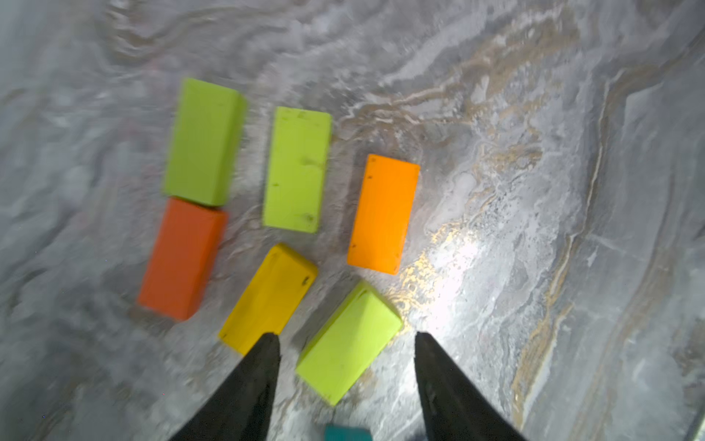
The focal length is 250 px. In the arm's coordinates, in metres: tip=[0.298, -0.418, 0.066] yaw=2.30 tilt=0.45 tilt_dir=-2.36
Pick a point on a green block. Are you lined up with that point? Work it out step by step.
Green block: pixel (211, 112)
Going straight down, the gripper lands at: (349, 305)
Error right in the image ≈ -0.071 m
Error up in the image ≈ 0.096 m
Image right, in the arm's axes = (cos(yaw), sin(yaw)) = (cos(2.30), sin(2.30)) = (-0.666, 0.746)
Image up, in the arm's axes = (-sin(yaw), cos(yaw)) = (-0.746, -0.666)
Move = error right × image right + error up × image up = -0.071 × (-0.666, 0.746) + 0.096 × (-0.746, -0.666) = (-0.024, -0.117) m
New position = tip + move = (0.298, -0.418) + (-0.024, -0.117) = (0.274, -0.535) m
Length of the move = √((-0.024)² + (-0.117)²) = 0.119 m
Lined up (within 0.02 m)? 0.119 ≥ 0.02, so no
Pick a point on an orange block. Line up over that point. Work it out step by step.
Orange block: pixel (383, 216)
Going straight down, the gripper lands at: (349, 305)
Error right in the image ≈ 0.018 m
Error up in the image ≈ 0.046 m
Image right, in the arm's axes = (cos(yaw), sin(yaw)) = (cos(2.30), sin(2.30)) = (-0.666, 0.746)
Image up, in the arm's axes = (-sin(yaw), cos(yaw)) = (-0.746, -0.666)
Move = error right × image right + error up × image up = 0.018 × (-0.666, 0.746) + 0.046 × (-0.746, -0.666) = (-0.046, -0.017) m
New position = tip + move = (0.298, -0.418) + (-0.046, -0.017) = (0.252, -0.435) m
Length of the move = √((-0.046)² + (-0.017)²) = 0.049 m
Already lined up (within 0.02 m)? 0.049 ≥ 0.02, so no
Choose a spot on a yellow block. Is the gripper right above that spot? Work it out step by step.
Yellow block: pixel (285, 276)
Going straight down, the gripper lands at: (349, 305)
Error right in the image ≈ -0.035 m
Error up in the image ≈ 0.015 m
Image right, in the arm's axes = (cos(yaw), sin(yaw)) = (cos(2.30), sin(2.30)) = (-0.666, 0.746)
Image up, in the arm's axes = (-sin(yaw), cos(yaw)) = (-0.746, -0.666)
Move = error right × image right + error up × image up = -0.035 × (-0.666, 0.746) + 0.015 × (-0.746, -0.666) = (0.012, -0.036) m
New position = tip + move = (0.298, -0.418) + (0.012, -0.036) = (0.310, -0.454) m
Length of the move = √(0.012² + (-0.036)²) = 0.038 m
Lined up (within 0.02 m)? 0.038 ≥ 0.02, so no
